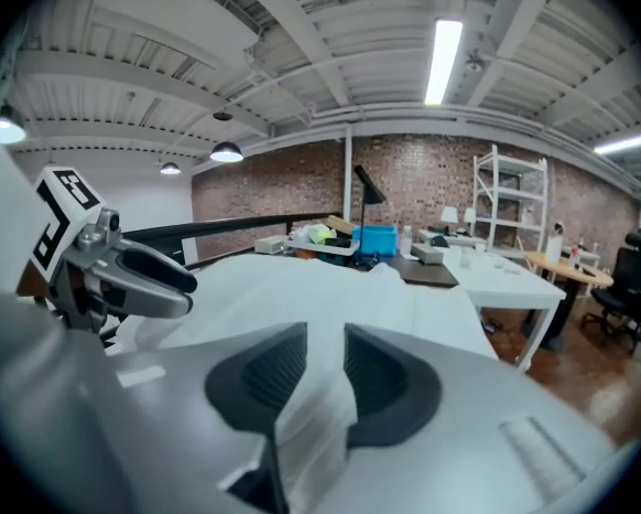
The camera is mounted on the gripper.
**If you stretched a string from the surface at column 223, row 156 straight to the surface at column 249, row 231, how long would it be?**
2.13 metres

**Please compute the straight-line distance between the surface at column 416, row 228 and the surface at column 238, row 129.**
4.36 metres

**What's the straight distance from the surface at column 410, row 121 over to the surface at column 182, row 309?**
3.36 metres

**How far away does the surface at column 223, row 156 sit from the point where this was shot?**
2.14 metres

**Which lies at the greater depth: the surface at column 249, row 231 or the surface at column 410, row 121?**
the surface at column 249, row 231

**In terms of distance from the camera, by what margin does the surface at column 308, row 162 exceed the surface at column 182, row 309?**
2.84 metres

